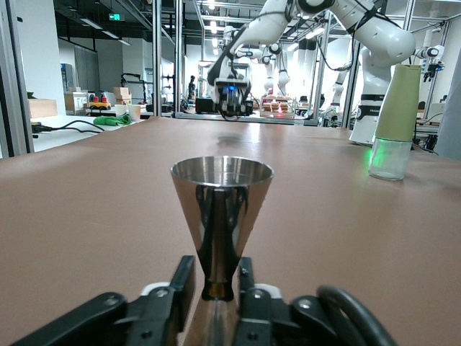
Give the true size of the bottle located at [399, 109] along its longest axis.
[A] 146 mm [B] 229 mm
B
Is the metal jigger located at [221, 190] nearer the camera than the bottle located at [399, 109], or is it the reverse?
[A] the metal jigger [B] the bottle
A
